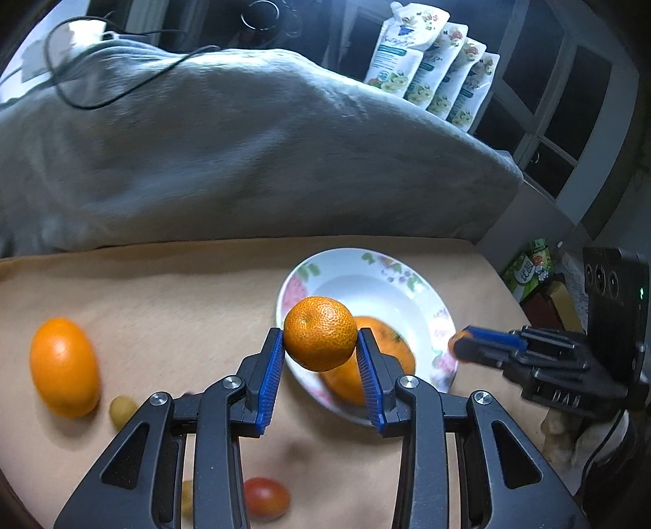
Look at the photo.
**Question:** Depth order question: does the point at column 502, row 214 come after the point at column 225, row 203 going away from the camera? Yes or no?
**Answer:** Yes.

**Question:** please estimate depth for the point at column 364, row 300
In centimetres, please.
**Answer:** 25.5

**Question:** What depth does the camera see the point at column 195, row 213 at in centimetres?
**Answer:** 19.2

